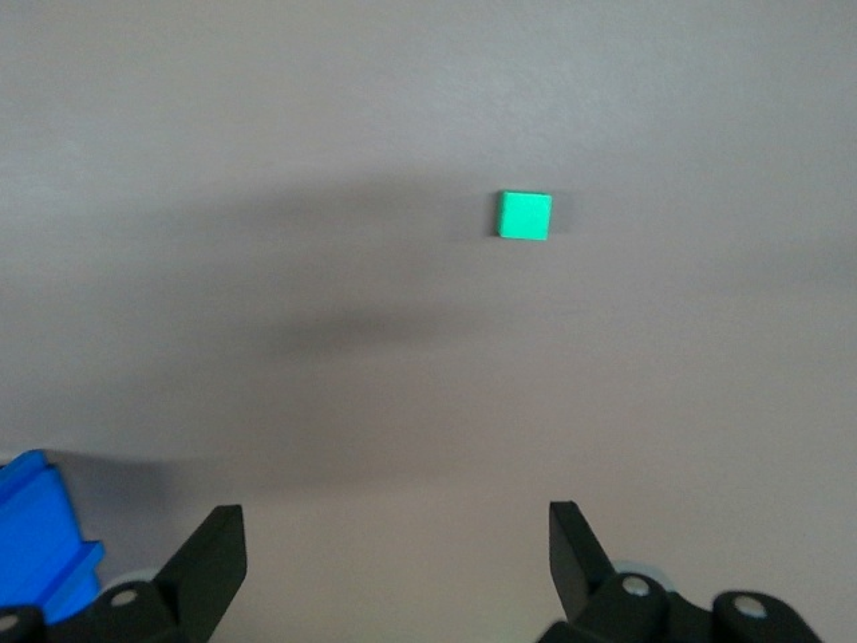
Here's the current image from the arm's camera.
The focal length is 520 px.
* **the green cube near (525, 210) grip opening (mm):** 40
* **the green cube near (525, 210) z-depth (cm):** 40.7
